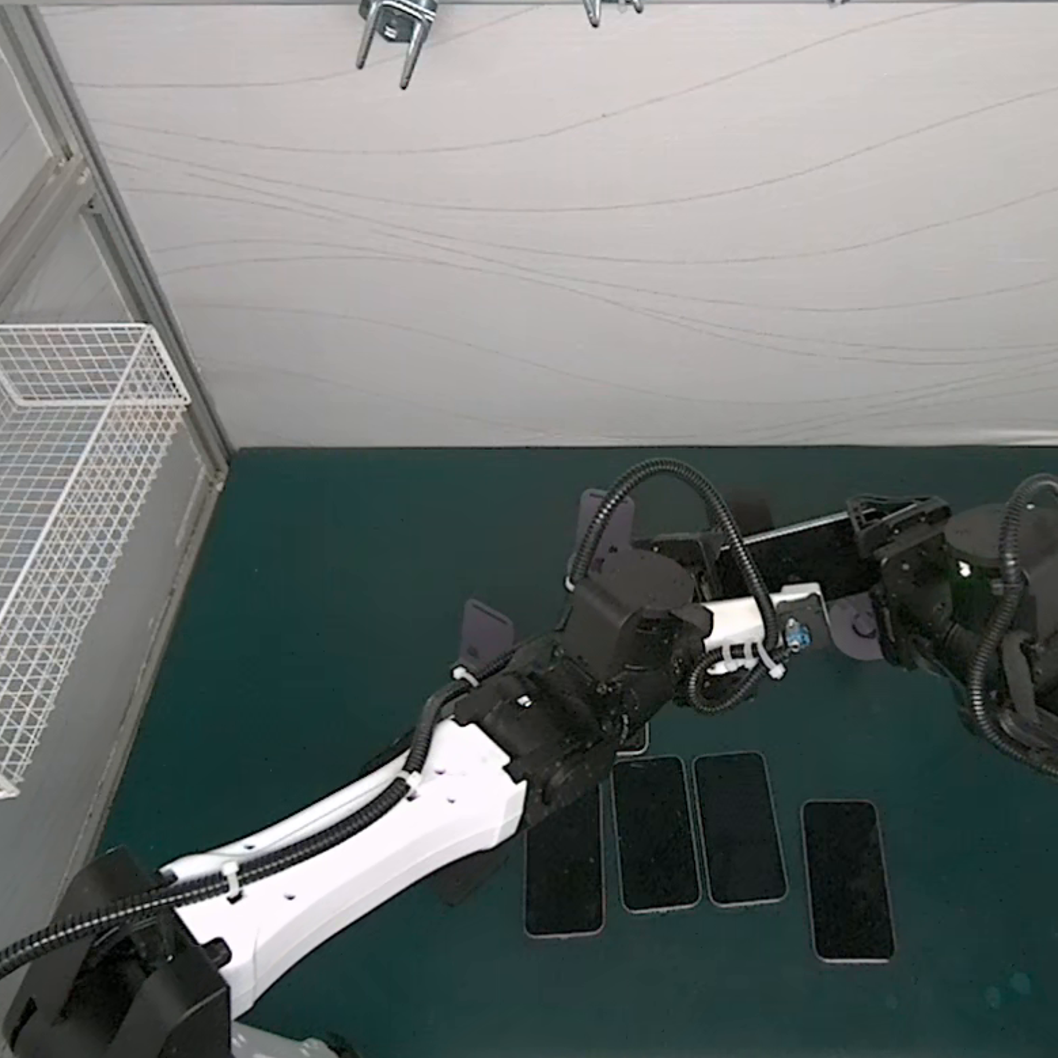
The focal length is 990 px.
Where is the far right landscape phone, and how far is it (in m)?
(740, 833), 0.917 m
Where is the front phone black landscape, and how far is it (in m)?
(655, 821), 0.930 m
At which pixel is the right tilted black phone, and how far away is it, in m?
(850, 907), 0.874 m
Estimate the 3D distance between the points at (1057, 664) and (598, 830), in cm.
49.1
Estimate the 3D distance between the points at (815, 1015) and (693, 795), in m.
0.214
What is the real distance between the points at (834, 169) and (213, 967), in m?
0.859
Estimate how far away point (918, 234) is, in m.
1.041
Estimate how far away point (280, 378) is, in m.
1.191
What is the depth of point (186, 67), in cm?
90.0
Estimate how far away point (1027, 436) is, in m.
1.290
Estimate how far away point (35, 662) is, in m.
0.621
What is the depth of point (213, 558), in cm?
114.5
